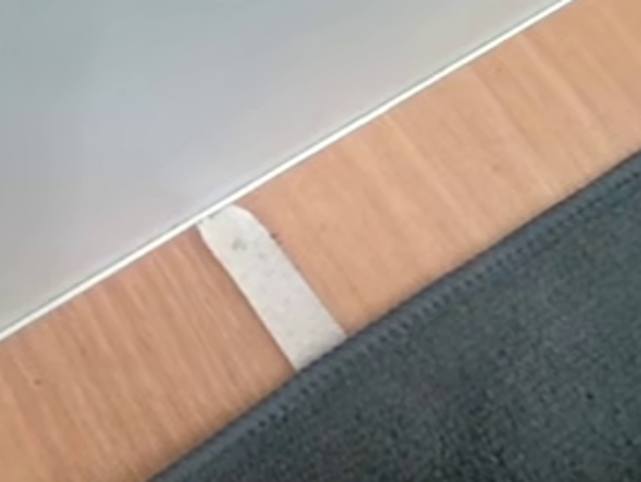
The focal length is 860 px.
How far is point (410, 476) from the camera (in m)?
0.14
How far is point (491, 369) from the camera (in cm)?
15.1
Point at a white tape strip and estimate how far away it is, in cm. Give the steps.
Position in the image: (250, 255)
Opposite edges: (219, 211), (321, 353)
Size in pixels = sqrt((321 - 219)^2 + (353 - 211)^2) = 175 px
Physical size: about 3.2 cm
Distance = focal length * physical size / size in pixels = 860 * 3.2 / 175 = 15.7 cm
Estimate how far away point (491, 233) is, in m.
0.16
